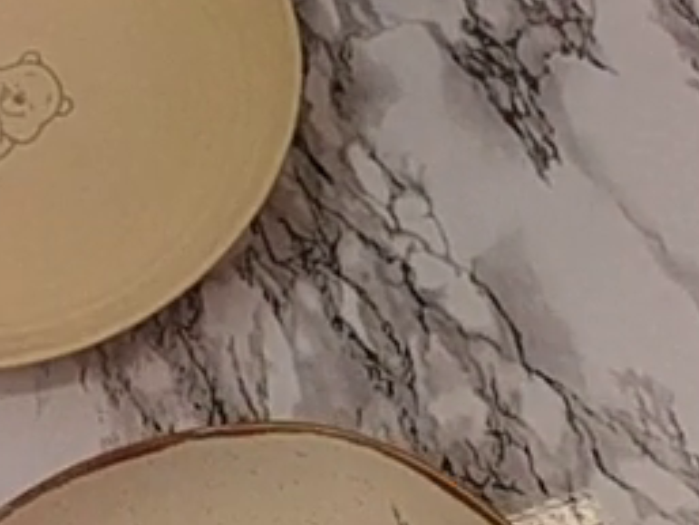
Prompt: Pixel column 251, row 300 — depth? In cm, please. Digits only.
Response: 28.6

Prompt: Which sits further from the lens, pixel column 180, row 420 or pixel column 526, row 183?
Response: pixel column 526, row 183

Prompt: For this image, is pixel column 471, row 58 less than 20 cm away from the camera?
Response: No

